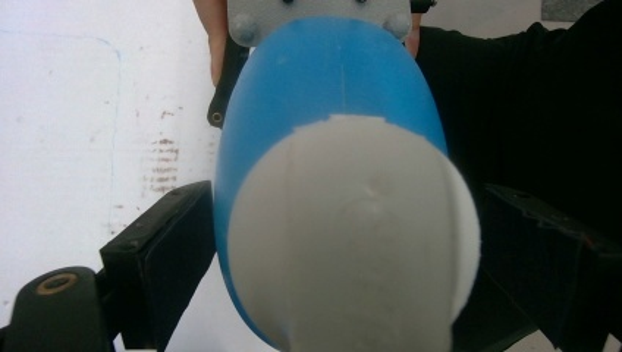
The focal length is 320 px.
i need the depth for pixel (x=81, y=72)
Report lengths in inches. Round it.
15 inches
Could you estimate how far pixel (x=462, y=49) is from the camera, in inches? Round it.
19 inches
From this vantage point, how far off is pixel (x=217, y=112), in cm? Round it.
15 centimeters
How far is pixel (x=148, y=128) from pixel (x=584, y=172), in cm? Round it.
50 centimeters
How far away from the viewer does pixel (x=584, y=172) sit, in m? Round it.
0.34 meters
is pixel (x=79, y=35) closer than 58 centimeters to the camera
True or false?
True
